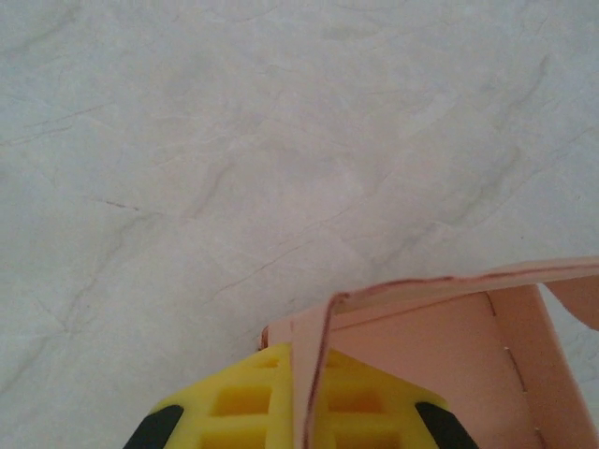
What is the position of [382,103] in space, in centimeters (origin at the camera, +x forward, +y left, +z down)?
(25.6, -6.2, -8.6)

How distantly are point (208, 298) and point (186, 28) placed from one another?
6.76 inches

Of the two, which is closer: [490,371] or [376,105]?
[490,371]

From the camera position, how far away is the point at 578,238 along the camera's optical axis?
0.886ft

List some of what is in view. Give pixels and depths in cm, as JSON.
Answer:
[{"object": "thin card wall", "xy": [314, 374], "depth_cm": 7.2}]

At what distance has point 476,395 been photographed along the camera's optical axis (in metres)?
0.22

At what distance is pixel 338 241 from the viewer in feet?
0.74

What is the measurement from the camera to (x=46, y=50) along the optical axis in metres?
0.21

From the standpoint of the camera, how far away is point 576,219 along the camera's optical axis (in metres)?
0.27

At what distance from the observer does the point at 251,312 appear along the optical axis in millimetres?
206

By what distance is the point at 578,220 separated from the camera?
0.27m

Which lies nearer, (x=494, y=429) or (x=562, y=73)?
(x=494, y=429)

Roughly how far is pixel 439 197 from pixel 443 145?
1.58 inches

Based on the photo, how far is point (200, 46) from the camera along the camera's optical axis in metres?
0.23

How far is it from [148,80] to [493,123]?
24.6 centimetres

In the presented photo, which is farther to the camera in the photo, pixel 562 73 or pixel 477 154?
pixel 562 73

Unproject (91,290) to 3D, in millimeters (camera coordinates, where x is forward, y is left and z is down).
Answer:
(190, 105, 34)

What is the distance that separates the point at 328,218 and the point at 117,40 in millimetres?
169
